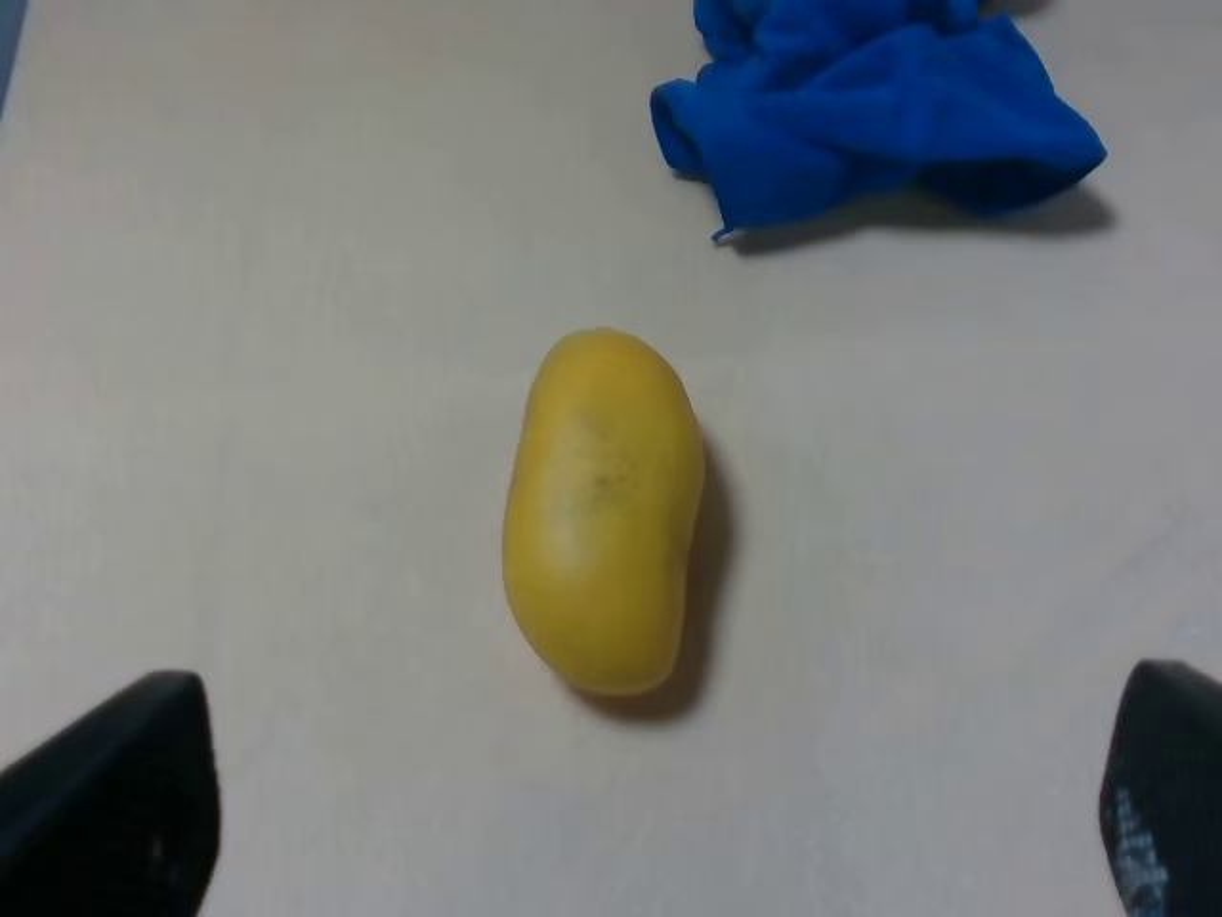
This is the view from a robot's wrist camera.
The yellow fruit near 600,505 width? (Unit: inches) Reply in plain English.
To grasp the yellow fruit near 600,505, the gripper must open about 2.3 in.
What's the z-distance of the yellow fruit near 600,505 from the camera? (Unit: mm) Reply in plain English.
The depth of the yellow fruit near 600,505 is 345 mm.
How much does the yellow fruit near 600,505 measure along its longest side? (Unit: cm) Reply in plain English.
The longest side of the yellow fruit near 600,505 is approximately 11.3 cm.
